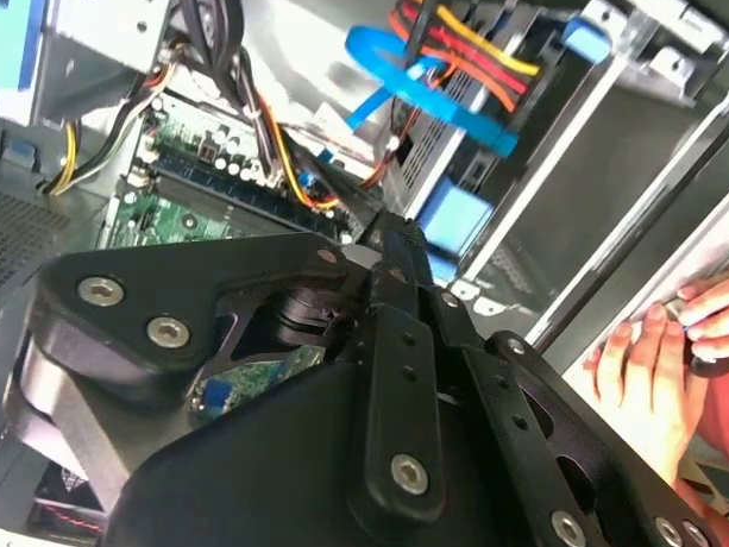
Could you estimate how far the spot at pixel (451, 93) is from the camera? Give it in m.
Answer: 0.226 m, roughly.
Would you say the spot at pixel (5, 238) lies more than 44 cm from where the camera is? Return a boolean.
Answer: false
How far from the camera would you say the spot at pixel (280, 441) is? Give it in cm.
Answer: Estimated at 6.9 cm.
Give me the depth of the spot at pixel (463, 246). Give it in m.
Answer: It's about 0.210 m away.
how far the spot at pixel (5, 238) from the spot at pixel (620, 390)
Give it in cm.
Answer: It's about 50.2 cm.
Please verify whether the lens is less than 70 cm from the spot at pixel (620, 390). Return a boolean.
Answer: true
